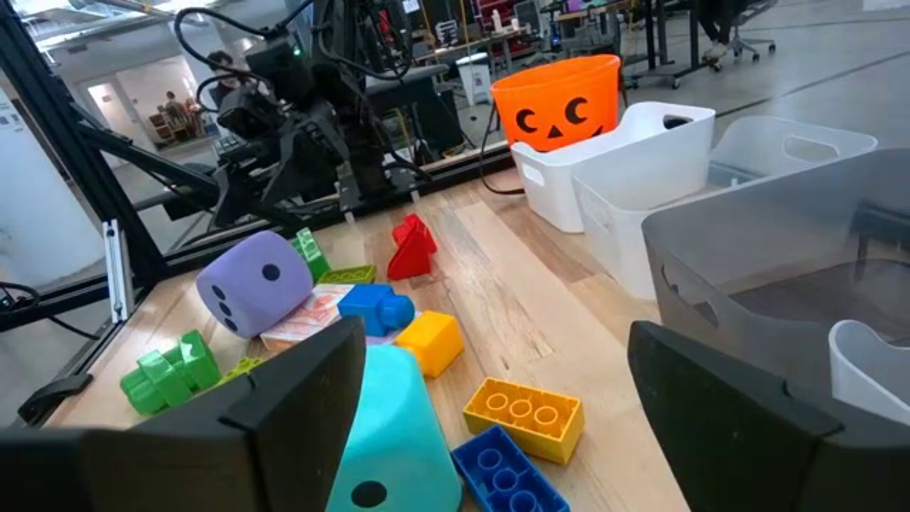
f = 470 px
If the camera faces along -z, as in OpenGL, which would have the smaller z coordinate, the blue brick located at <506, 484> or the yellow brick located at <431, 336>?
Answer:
the yellow brick
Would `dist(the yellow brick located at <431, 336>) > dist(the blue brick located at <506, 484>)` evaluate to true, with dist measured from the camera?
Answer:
yes
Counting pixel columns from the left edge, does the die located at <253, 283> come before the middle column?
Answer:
yes
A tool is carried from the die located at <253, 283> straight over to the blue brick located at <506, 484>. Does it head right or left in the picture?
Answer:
right
